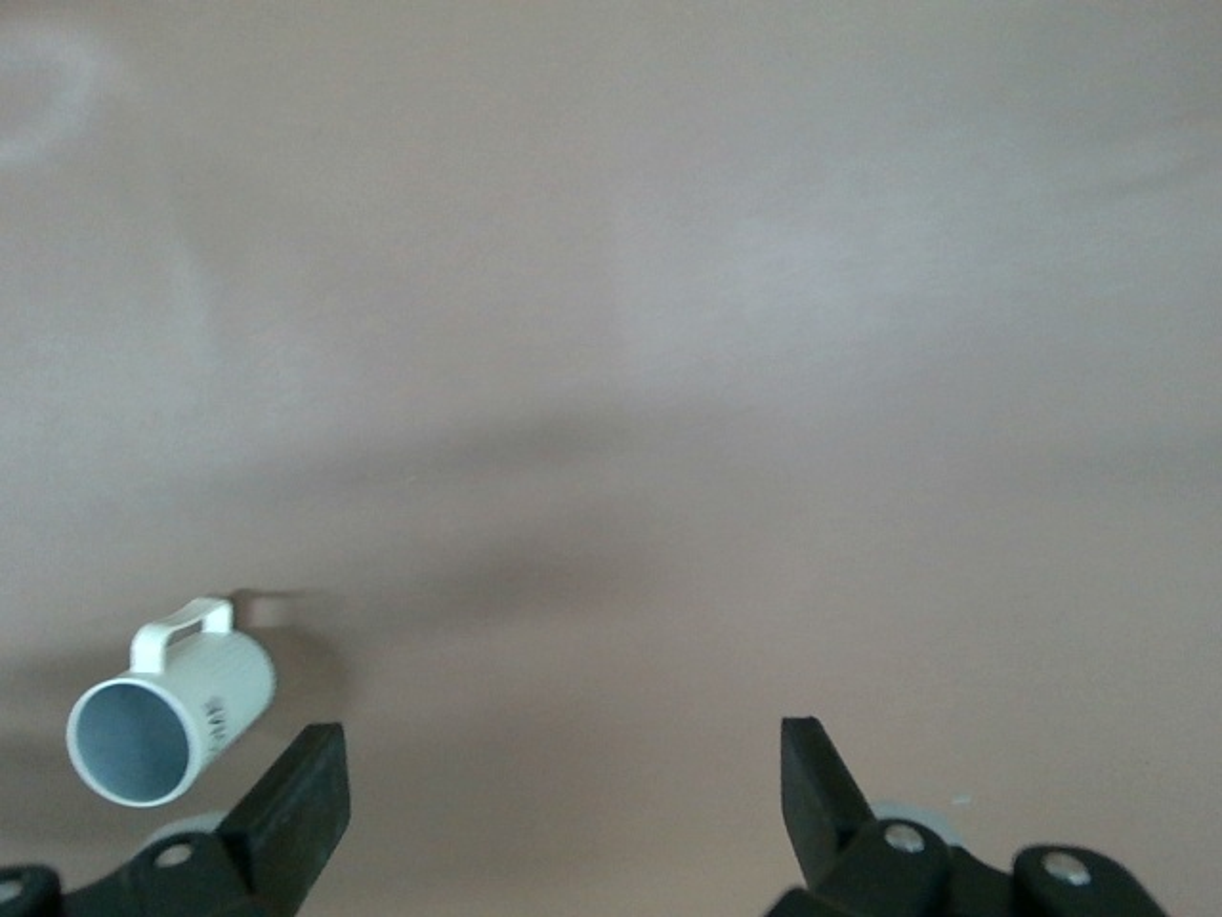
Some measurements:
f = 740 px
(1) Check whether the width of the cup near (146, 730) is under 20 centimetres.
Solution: Yes.
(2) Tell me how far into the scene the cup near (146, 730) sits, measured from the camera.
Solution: Approx. 0.485 metres.
